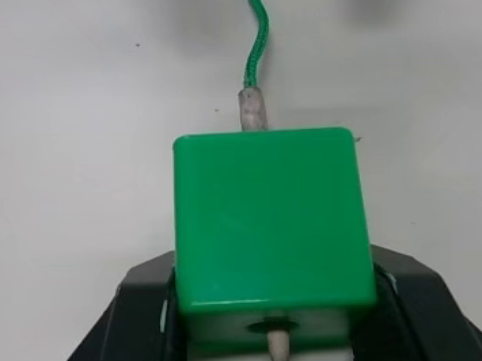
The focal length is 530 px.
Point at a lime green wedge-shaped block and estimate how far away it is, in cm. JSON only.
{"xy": [269, 208], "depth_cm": 7.9}
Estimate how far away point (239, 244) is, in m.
0.077
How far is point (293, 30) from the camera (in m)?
0.132
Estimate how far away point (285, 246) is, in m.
0.076
